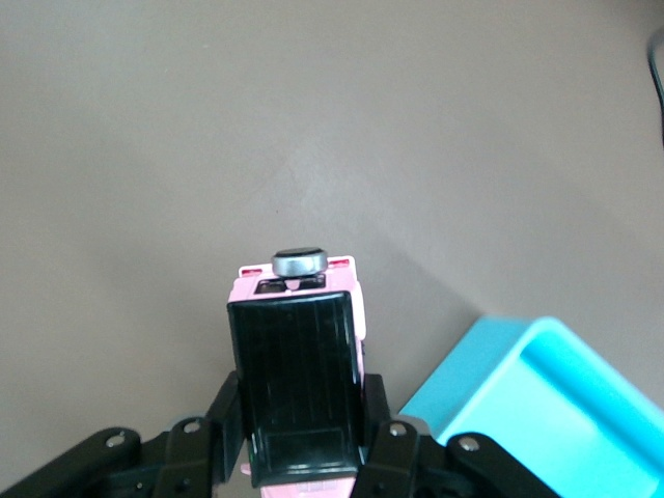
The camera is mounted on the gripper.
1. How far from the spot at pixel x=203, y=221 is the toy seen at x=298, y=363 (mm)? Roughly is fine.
247 mm.
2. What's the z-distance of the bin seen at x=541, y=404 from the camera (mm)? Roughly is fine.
358 mm.
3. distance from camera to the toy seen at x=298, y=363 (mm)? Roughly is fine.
137 mm.
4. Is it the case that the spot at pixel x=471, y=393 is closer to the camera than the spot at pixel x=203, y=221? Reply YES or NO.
YES.
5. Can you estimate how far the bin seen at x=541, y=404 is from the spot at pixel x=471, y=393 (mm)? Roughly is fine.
143 mm.
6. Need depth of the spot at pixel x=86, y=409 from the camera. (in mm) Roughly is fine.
344 mm.
